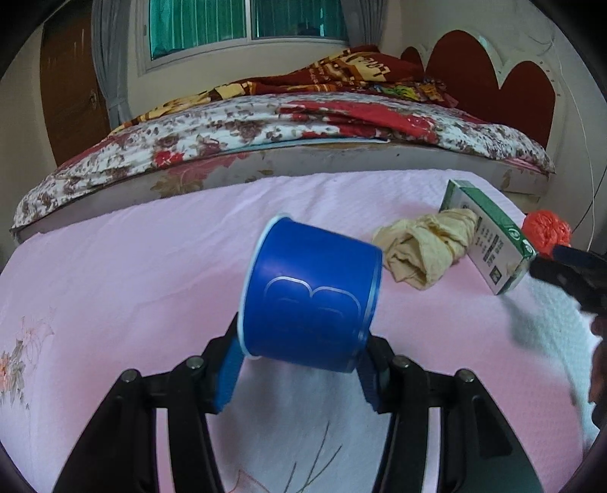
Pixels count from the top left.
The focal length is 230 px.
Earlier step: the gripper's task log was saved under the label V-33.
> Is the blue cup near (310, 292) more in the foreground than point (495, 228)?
Yes.
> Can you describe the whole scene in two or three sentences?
In the foreground, two dark gripper jaws hold a blue cup over a light pink cloth, with a crumpled beige cloth, a green and white box and a crumpled red-orange item to the right. Behind them is a bed with floral bedding and a dark red scalloped headboard. A window with green curtains and a brown door are in the background.
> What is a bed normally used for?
It is used for sleeping or resting.
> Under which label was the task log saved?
V-33
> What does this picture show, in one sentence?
A gripper with black jaws is holding a blue cup above a pale pink cloth in a bedroom.
